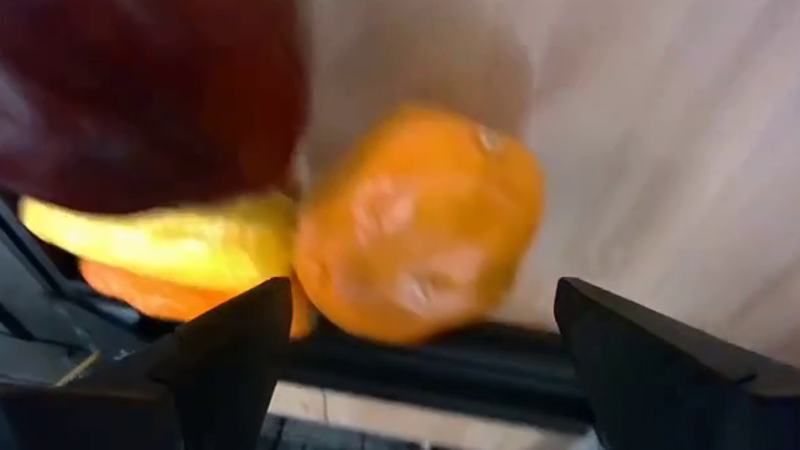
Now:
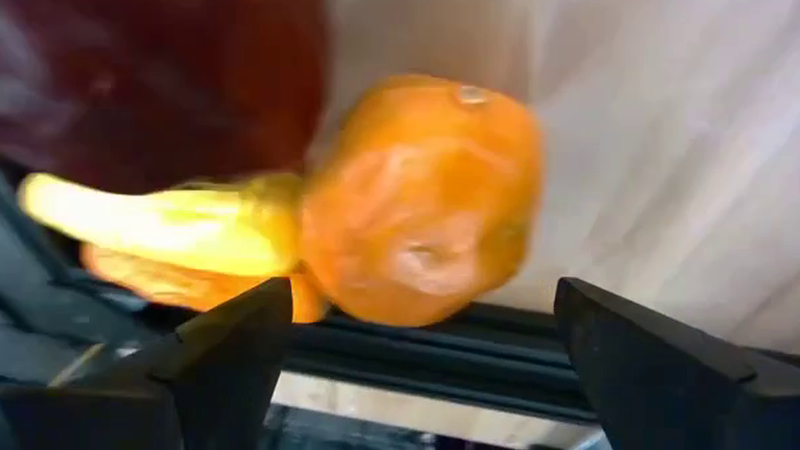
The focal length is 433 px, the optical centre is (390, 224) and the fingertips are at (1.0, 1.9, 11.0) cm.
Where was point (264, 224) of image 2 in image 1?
[252, 243]
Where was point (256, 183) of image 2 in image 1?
[243, 206]
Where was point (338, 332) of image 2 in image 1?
[332, 346]
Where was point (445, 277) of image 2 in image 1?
[441, 302]
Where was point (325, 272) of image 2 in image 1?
[320, 289]
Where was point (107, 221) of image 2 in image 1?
[102, 238]
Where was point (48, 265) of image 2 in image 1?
[46, 278]
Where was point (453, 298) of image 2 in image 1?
[447, 320]
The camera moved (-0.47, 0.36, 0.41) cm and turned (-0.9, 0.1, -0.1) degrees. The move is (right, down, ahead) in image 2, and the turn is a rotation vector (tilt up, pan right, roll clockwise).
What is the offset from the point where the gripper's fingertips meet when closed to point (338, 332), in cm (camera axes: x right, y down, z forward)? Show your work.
Match in image 1: (332, 346)
Lens distortion: small
With the camera's turn undone = (332, 346) rotated by (0.9, -0.1, 0.1) degrees = (331, 339)
Shift in x = 331 - 338 = -7 px, too small to triangulate
Depth ≈ 23.0 cm
Right of the camera = (x - centre x) * depth / focal length = (338 - 390) * 23.0 / 433 = -2.8 cm
Down from the camera = (y - centre y) * depth / focal length = (332 - 224) * 23.0 / 433 = 5.7 cm
Offset = (right, down, depth) - fingertips = (-2.8, 5.7, 23.0) - (1.0, 1.9, 11.0) = (-3.8, 3.8, 12.0) cm
Between the fingers? no
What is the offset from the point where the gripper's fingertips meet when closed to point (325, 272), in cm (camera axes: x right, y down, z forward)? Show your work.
Match in image 1: (320, 289)
Lens distortion: small
With the camera's turn undone = (320, 289) rotated by (0.9, -0.1, 0.1) degrees = (319, 282)
Shift in y = 282 - 272 = 10 px
Pixels from centre = 282 - 224 = 58 px
Depth = (focal length * move down - pixels from centre * move ahead) / shift = (433 * 0.36 - 58 * 0.41) / 10 = (155.88 - 23.78) / 10 = 132.1 / 10 = 13.2 cm
Right of the camera = (x - centre x) * depth / focal length = (325 - 390) * 13.2 / 433 = -2.0 cm
Down from the camera = (y - centre y) * depth / focal length = (272 - 224) * 13.2 / 433 = 1.5 cm
Offset = (right, down, depth) - fingertips = (-2.0, 1.5, 13.2) - (1.0, 1.9, 11.0) = (-3.0, -0.4, 2.2) cm
Between the fingers? no
